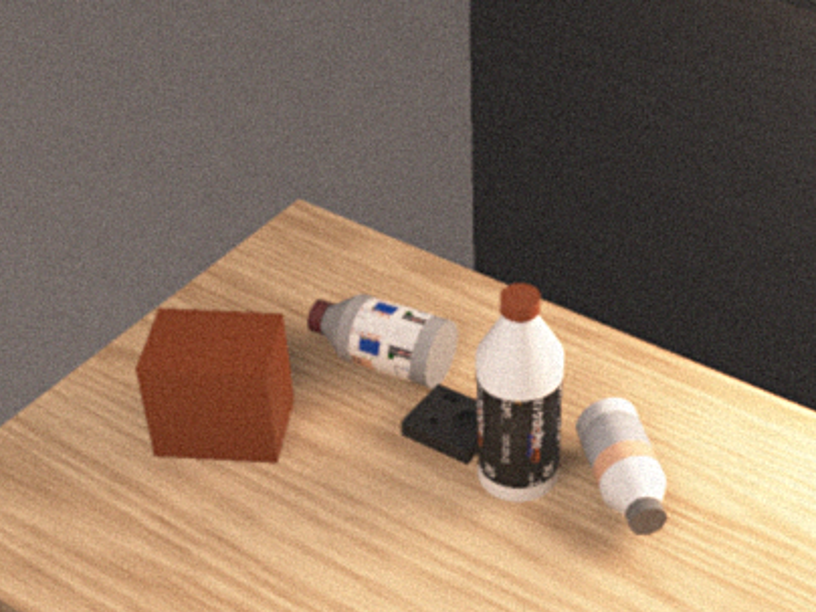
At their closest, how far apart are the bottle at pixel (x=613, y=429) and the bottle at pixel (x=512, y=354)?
0.7 in

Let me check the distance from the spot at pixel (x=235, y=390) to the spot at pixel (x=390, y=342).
6.0 in

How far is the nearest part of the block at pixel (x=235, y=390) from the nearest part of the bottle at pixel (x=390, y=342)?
2.0 in

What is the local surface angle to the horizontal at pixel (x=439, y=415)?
2°

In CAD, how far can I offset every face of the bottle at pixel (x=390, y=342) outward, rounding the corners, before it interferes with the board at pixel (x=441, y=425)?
0.2 in

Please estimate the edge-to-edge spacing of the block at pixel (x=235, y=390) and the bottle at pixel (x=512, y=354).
6.5 in

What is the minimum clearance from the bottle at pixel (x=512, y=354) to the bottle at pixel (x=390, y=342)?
3.2 in

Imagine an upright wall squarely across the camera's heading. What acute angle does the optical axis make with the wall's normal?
39°

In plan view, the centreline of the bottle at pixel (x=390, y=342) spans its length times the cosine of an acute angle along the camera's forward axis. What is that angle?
60°

